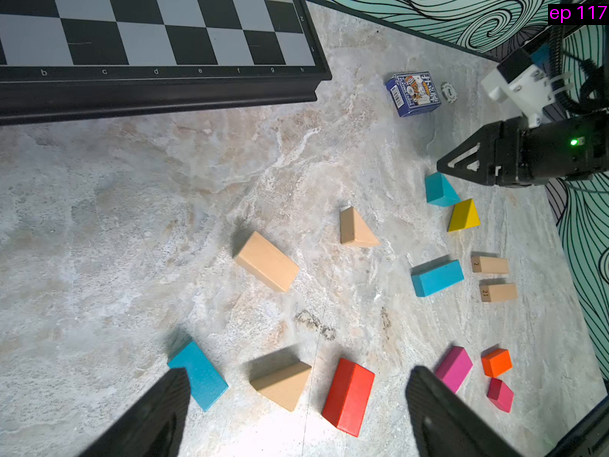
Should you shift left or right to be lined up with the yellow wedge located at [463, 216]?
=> Right
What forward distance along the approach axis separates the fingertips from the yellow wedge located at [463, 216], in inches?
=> Approximately 11.9 inches
